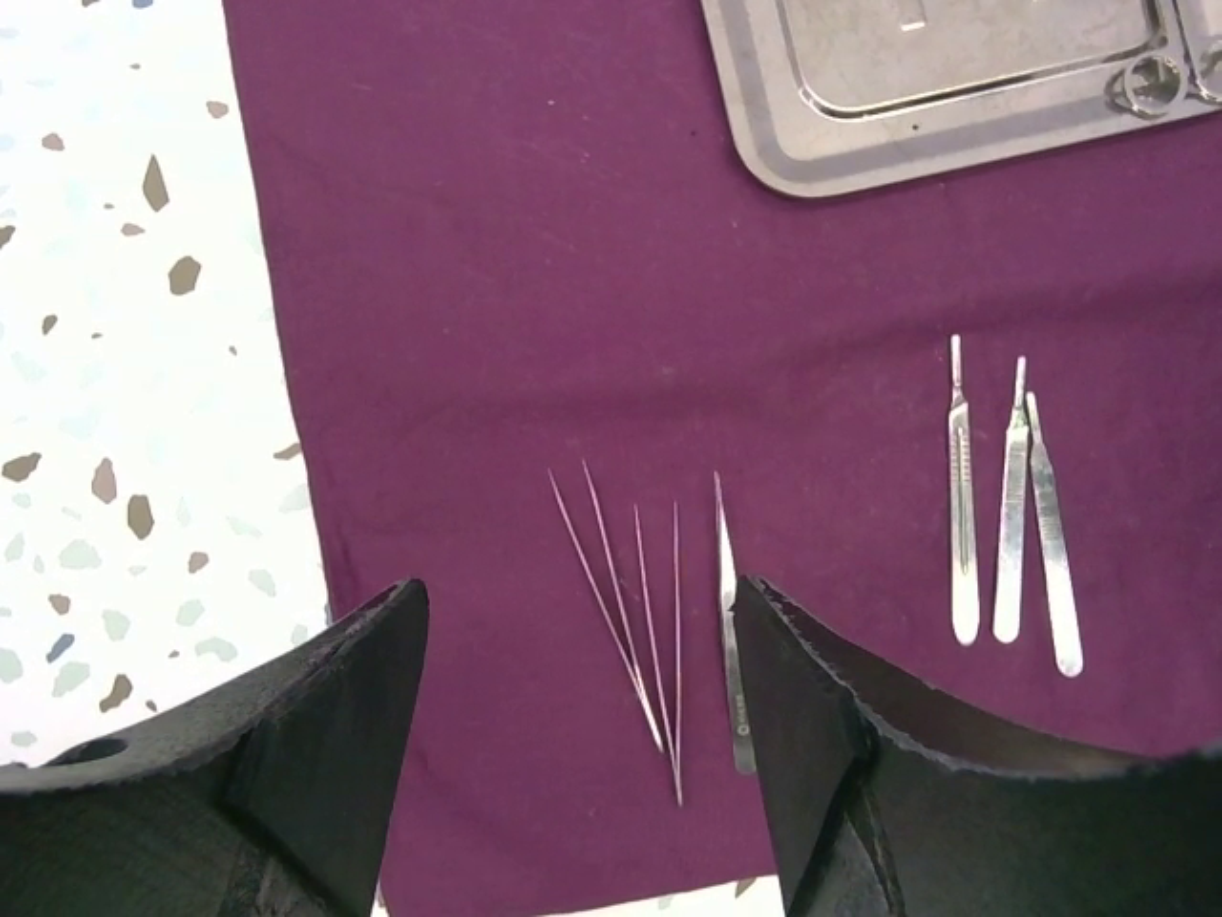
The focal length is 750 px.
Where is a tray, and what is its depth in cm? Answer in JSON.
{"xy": [850, 94], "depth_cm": 33.3}
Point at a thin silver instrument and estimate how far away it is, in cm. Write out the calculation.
Location: (1066, 640)
Edge pixels: (1028, 392), (1072, 675)
Span in pixels = sqrt((1072 - 1028)^2 + (675 - 392)^2) = 286 px
Actual span: about 12.6 cm
Depth = focal length * actual span / span in pixels = 750 * 12.6 / 286 = 33.0 cm
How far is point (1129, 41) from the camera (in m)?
0.331
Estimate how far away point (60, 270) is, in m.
0.341
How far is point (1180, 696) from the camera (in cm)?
32.2
